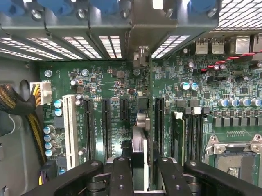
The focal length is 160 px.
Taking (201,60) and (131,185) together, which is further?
(201,60)

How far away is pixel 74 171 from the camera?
0.092 m

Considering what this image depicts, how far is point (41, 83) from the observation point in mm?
161

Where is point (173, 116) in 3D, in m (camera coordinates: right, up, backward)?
(0.049, -0.019, -0.183)

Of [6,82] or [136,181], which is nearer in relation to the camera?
[136,181]

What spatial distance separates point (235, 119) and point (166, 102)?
0.084 m

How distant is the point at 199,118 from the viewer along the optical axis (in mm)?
187

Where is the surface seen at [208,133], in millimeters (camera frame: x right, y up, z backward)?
(95, -41, -195)

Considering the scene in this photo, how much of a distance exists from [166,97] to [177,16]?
0.120m

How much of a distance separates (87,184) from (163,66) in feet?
0.467

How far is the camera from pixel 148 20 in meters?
0.077

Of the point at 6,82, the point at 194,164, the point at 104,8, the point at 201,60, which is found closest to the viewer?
the point at 104,8

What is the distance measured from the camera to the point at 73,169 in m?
0.093

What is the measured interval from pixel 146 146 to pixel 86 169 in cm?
4.8

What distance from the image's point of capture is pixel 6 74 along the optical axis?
141mm

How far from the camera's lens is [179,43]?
0.362 ft

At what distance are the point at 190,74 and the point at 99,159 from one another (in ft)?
0.484

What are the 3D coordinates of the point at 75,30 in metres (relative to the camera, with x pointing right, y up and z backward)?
(-0.028, 0.035, -0.080)

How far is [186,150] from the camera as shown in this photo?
0.194 m

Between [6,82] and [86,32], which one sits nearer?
[86,32]

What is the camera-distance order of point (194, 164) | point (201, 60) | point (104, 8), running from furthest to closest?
point (201, 60) > point (194, 164) > point (104, 8)

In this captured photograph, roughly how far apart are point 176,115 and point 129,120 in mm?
54

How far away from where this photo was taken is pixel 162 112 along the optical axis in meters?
0.184
